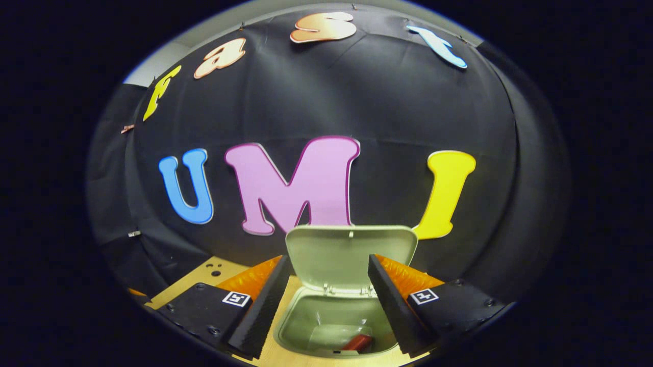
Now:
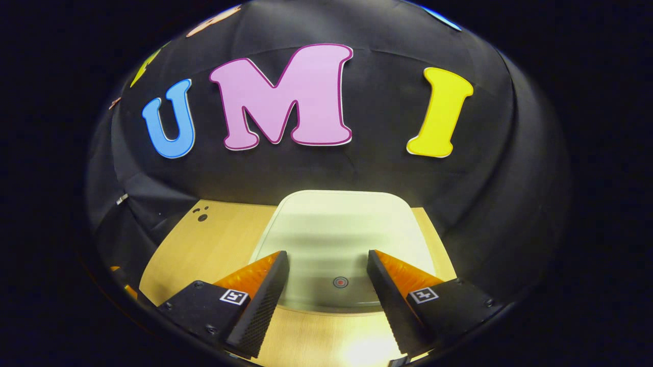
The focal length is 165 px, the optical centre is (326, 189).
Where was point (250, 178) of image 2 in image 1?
[265, 254]
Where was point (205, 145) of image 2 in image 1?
[223, 220]
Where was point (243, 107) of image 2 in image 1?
[259, 199]
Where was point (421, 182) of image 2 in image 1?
[423, 258]
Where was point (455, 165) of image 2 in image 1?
[456, 236]
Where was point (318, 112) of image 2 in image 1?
[327, 211]
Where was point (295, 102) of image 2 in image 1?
[306, 202]
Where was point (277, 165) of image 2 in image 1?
hidden
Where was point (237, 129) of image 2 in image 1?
[254, 218]
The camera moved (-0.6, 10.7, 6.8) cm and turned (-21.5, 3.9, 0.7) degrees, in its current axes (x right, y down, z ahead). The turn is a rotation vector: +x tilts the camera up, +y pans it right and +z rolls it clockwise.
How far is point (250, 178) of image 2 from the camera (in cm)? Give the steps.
Match in image 1: (265, 254)
Lens distortion: too large to triangulate
Depth ≈ 51.1 cm
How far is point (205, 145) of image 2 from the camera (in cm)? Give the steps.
Match in image 1: (223, 220)
Lens distortion: too large to triangulate
Depth ≈ 39.0 cm
